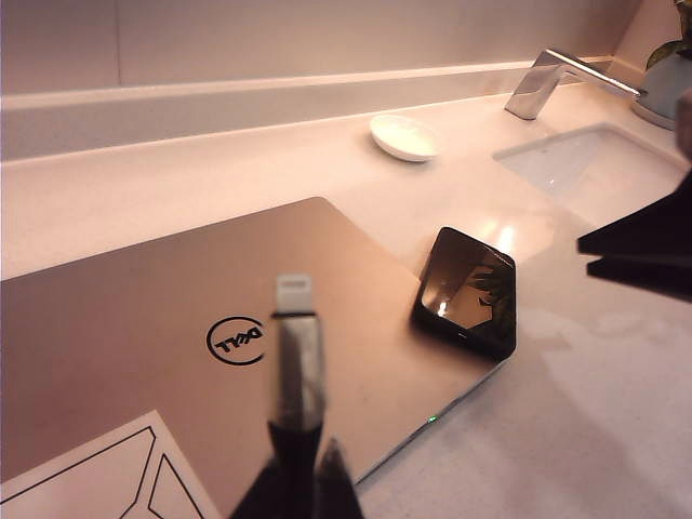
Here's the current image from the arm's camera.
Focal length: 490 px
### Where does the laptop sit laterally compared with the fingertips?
left 11.3 cm

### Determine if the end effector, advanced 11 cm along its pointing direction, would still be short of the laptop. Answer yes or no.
yes

